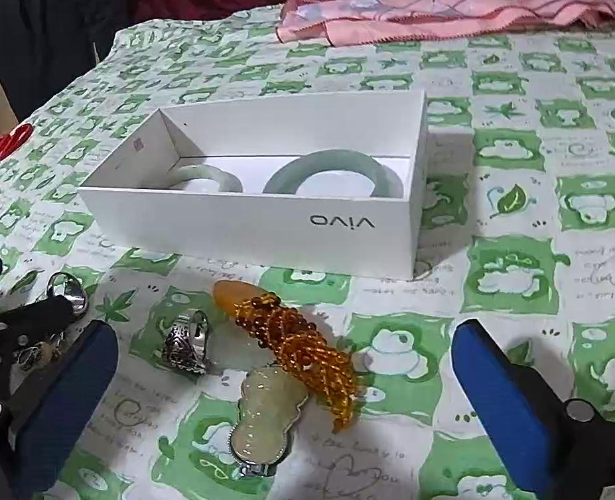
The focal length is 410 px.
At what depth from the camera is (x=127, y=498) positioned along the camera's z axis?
0.123m

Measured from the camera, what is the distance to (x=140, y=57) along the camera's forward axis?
1.818 feet

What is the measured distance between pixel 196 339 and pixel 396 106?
15.7 cm

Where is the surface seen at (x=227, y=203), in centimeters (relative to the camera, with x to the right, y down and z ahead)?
(-3.5, -2.0, 17.3)

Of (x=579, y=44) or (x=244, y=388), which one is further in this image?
(x=579, y=44)

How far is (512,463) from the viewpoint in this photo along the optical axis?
7.0 cm

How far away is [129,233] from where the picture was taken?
218mm

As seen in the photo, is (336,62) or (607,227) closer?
(607,227)

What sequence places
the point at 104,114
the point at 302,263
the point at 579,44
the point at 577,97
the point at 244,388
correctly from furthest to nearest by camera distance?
1. the point at 104,114
2. the point at 579,44
3. the point at 577,97
4. the point at 302,263
5. the point at 244,388

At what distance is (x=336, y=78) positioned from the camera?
337mm

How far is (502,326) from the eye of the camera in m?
0.146

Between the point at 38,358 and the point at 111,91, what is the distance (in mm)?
418

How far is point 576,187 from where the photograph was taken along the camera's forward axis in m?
0.185

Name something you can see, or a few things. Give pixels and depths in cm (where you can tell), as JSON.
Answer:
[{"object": "silver ring", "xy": [188, 341]}, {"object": "pale gourd pendant", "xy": [265, 418], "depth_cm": 14.1}, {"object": "white open box", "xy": [261, 212], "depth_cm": 17.1}, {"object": "amber bead strand", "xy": [298, 348]}]

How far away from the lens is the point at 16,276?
23.2cm

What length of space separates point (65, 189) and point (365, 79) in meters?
0.274

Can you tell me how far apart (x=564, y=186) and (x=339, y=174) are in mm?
131

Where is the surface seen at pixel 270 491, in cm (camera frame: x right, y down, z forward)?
(-1.1, 8.3, 12.2)
